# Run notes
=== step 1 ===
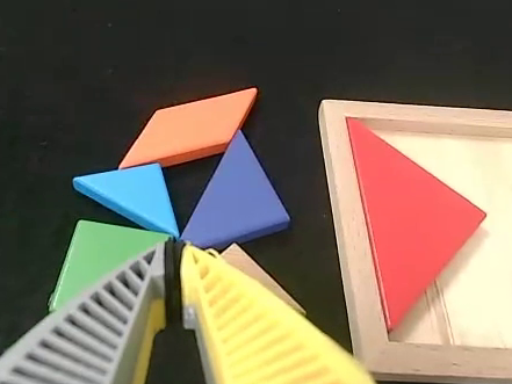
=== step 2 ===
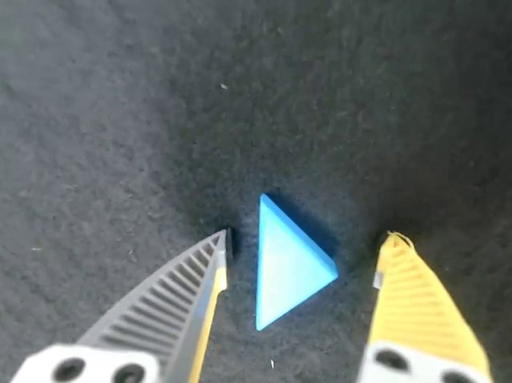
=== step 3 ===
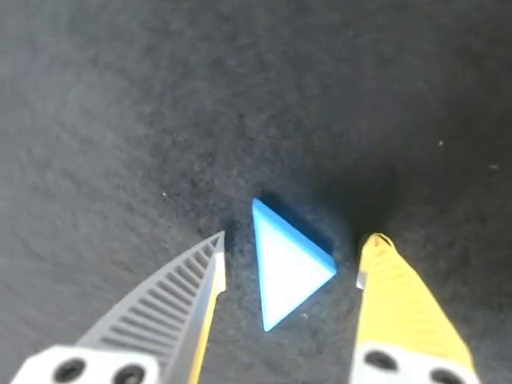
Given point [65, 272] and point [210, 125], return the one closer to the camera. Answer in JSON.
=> {"estimate": "point [210, 125]"}
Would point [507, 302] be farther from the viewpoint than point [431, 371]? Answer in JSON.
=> {"estimate": true}
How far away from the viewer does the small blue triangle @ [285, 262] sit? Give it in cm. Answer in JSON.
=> {"estimate_cm": 11.3}
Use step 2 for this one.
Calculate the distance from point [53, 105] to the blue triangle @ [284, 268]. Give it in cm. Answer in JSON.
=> {"estimate_cm": 7.8}
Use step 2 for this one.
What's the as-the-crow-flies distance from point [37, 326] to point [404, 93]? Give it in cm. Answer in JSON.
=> {"estimate_cm": 13.6}
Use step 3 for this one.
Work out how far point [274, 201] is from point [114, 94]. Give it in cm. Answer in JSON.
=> {"estimate_cm": 5.4}
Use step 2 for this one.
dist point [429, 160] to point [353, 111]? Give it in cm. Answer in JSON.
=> {"estimate_cm": 2.6}
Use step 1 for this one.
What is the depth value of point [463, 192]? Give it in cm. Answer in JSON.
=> {"estimate_cm": 22.5}
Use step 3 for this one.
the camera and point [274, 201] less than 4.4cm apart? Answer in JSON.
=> {"estimate": false}
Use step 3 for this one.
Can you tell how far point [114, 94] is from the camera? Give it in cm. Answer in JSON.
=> {"estimate_cm": 10.0}
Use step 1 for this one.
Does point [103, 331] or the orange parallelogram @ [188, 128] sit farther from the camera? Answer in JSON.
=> {"estimate": "orange parallelogram @ [188, 128]"}
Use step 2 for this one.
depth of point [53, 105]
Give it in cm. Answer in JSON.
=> {"estimate_cm": 9.3}
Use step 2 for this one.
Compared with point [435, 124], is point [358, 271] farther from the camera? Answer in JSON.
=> {"estimate": true}
